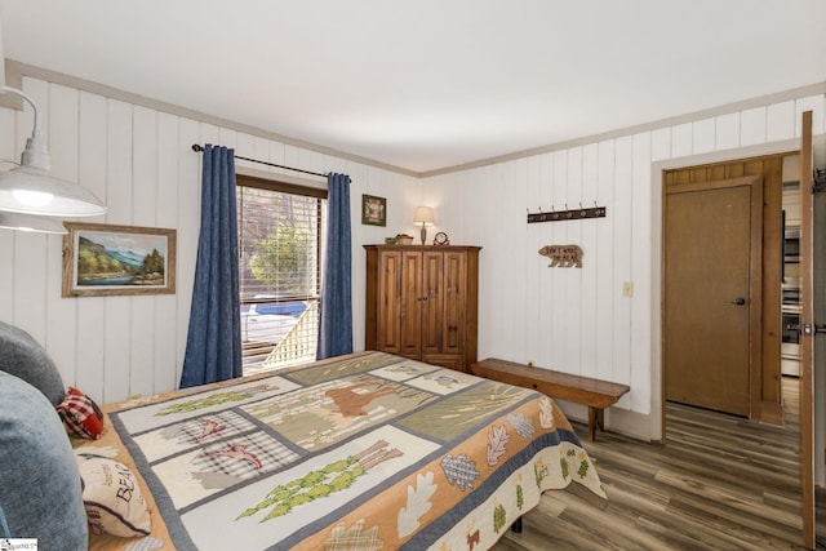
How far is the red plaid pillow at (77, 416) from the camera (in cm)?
165.6
